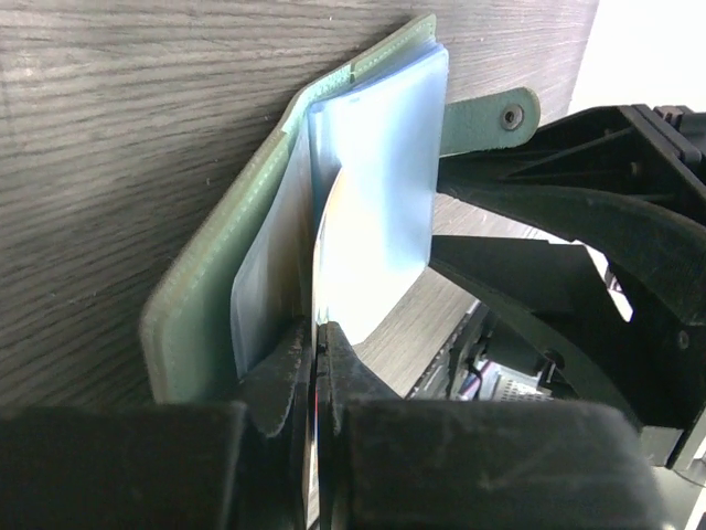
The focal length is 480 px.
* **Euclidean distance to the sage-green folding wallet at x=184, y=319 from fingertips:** 6.2 cm
